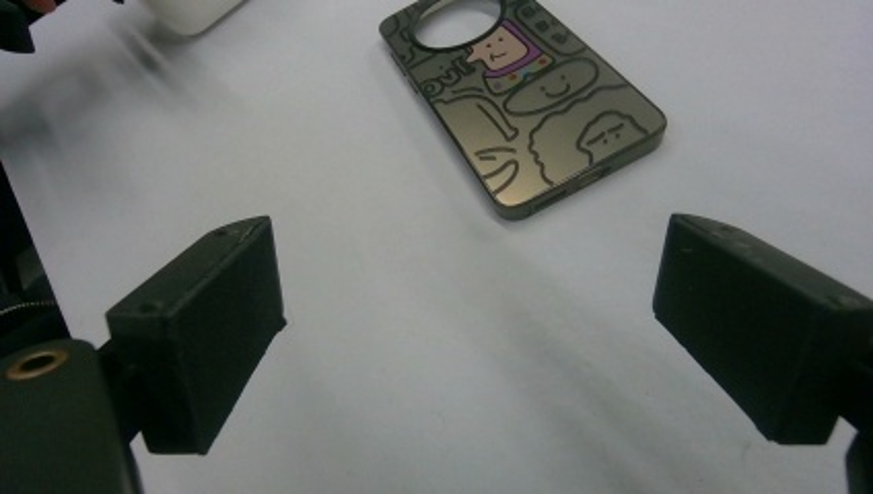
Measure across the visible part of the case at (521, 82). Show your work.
Real size ≈ 7.8 cm
Opposite edges: (447, 133), (582, 42)
Size in pixels = √((582 − 447)² + (133 − 42)²) = 163 px
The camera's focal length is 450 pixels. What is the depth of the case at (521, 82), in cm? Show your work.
Depth = focal length × real size ÷ size in pixels = 450 × 7.8 ÷ 163 = 21.5 cm
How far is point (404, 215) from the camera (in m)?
0.201
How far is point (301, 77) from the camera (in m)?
0.277
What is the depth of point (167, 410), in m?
0.068
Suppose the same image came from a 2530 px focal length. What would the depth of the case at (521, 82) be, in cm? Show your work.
Depth = focal length × real size ÷ size in pixels = 2530 × 7.8 ÷ 163 = 121.1 cm
